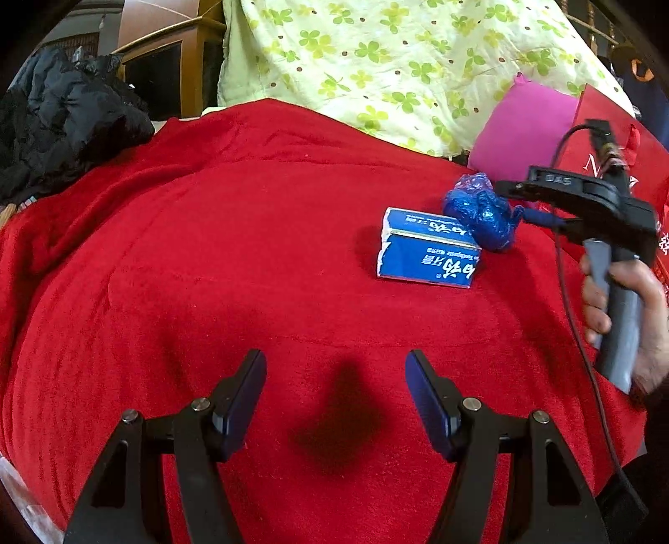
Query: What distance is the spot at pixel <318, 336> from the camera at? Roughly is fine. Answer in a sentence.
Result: In this image, the depth of the spot at pixel <318, 336> is roughly 17 centimeters.
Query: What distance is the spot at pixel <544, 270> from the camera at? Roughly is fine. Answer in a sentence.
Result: In this image, the depth of the spot at pixel <544, 270> is roughly 27 centimeters.
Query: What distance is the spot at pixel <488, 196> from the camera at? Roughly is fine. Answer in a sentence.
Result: In this image, the depth of the spot at pixel <488, 196> is roughly 25 centimeters.
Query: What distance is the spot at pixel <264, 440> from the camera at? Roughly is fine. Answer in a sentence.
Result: In this image, the depth of the spot at pixel <264, 440> is roughly 12 centimeters.
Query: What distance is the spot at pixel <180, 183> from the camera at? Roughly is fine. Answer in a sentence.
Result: In this image, the depth of the spot at pixel <180, 183> is roughly 33 centimeters.
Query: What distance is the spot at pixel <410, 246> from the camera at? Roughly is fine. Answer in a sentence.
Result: In this image, the depth of the spot at pixel <410, 246> is roughly 20 centimeters.
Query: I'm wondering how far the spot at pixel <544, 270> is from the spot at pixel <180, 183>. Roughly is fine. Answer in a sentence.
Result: The actual distance between the spot at pixel <180, 183> and the spot at pixel <544, 270> is close to 56 centimeters.
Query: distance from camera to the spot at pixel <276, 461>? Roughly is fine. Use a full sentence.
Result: The camera's distance to the spot at pixel <276, 461> comes out to 11 centimeters.
